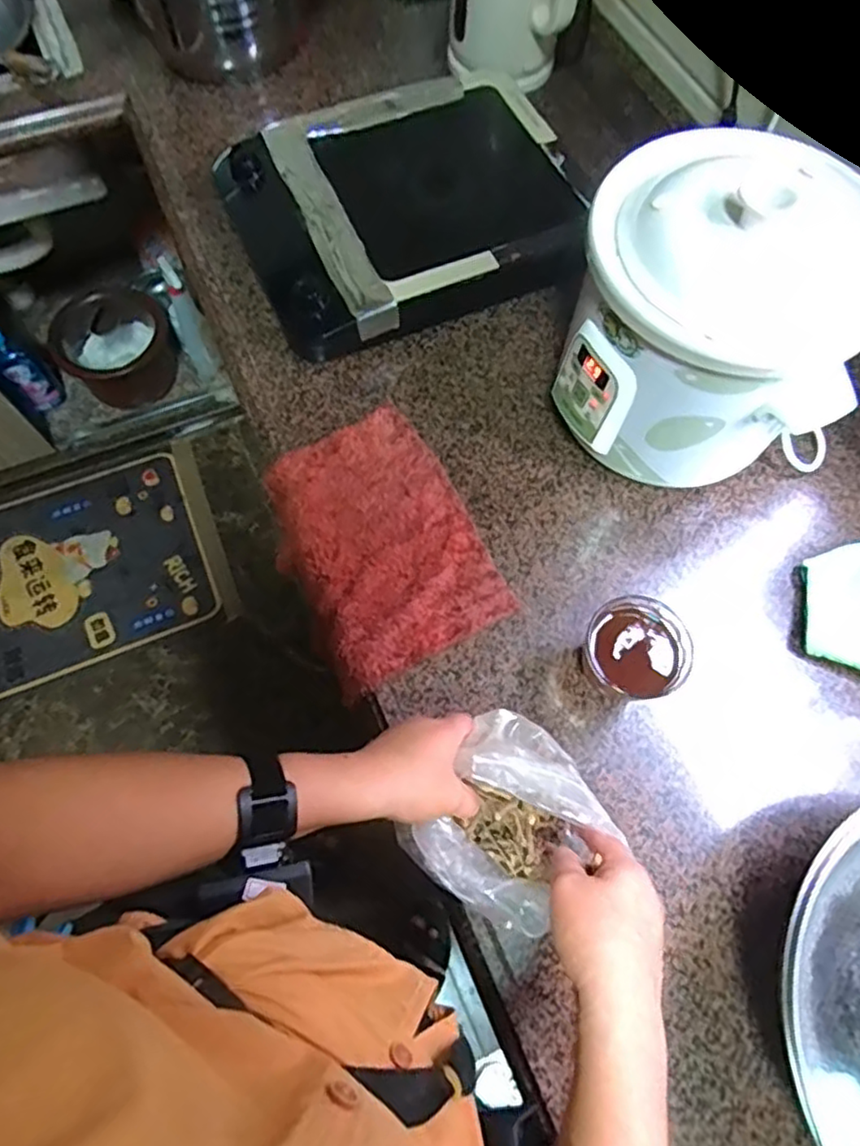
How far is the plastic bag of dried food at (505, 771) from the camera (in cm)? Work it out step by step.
Opposite edges: (482, 713), (627, 845)
Actual span ≈ 15.5 cm
Span in the image = √((627 − 482)² + (845 − 713)²) = 196 px
Focal length ≈ 650 px
Depth = focal length × actual span ÷ span in the image = 650 × 15.5 ÷ 196 = 51.4 cm
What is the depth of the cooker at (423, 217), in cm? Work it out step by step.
Opposite edges: (249, 260), (563, 155)
Actual span ≈ 39.9 cm
Span in the image = √((563 − 249)² + (260 − 155)²) = 331 px
Depth = focal length × actual span ÷ span in the image = 650 × 39.9 ÷ 331 = 78.4 cm
